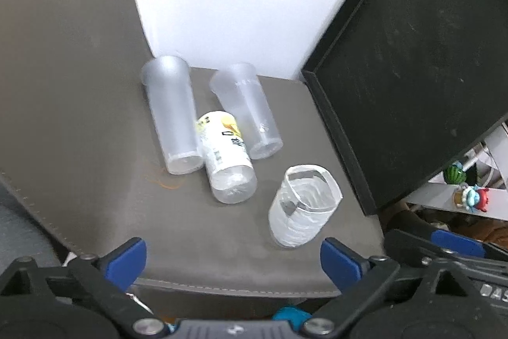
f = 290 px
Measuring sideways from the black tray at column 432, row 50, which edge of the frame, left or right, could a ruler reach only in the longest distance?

Left

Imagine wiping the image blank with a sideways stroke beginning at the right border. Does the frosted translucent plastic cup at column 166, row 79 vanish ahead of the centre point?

No

